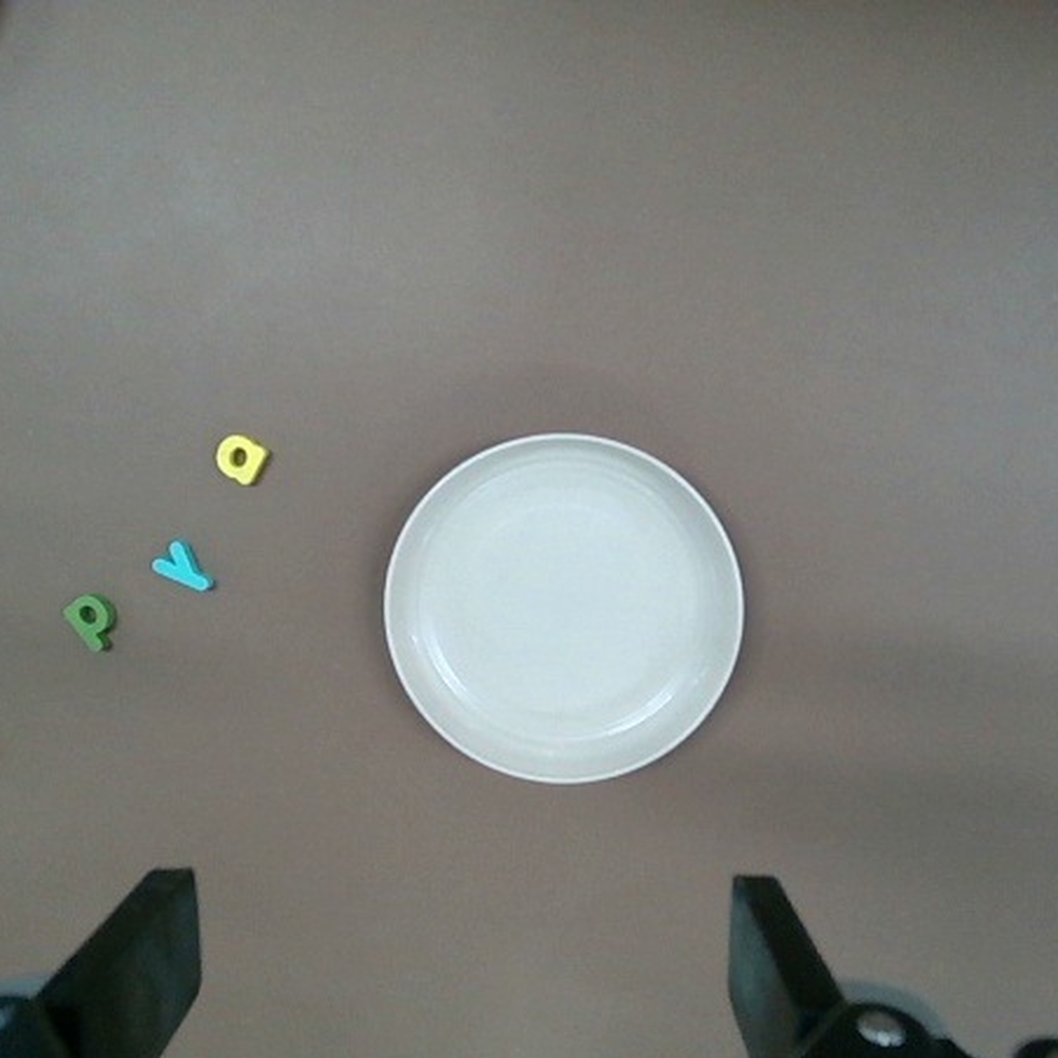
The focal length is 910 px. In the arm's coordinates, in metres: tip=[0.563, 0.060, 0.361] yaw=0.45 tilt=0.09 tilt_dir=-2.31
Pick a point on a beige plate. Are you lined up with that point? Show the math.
Beige plate: pixel (565, 607)
Going straight down, the gripper lands at: (558, 576)
Error right in the image ≈ 0.004 m
Error up in the image ≈ -0.017 m
Image right, in the arm's axes = (cos(yaw), sin(yaw)) = (cos(0.45), sin(0.45)) = (0.900, 0.435)
Image up, in the arm's axes = (-sin(yaw), cos(yaw)) = (-0.435, 0.900)
Move = error right × image right + error up × image up = 0.004 × (0.900, 0.435) + (-0.017) × (-0.435, 0.900) = (0.011, -0.014) m
New position = tip + move = (0.563, 0.060) + (0.011, -0.014) = (0.574, 0.046) m
Length of the move = √(0.011² + (-0.014)²) = 0.018 m
Lined up (within 0.02 m)? 0.018 < 0.02, so yes
